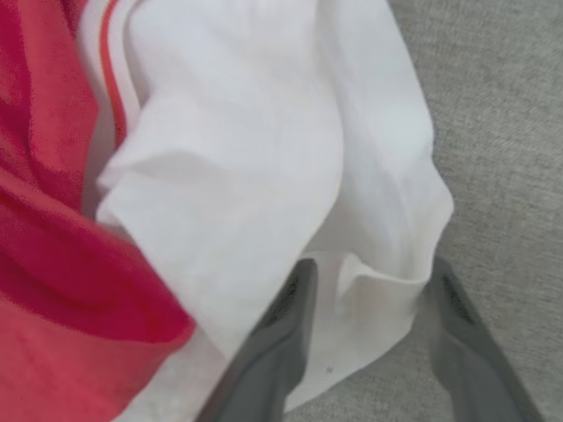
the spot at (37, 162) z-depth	13 cm
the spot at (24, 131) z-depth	13 cm
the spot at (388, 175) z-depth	11 cm
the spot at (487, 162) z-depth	10 cm
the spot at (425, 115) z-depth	11 cm
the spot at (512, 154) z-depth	10 cm
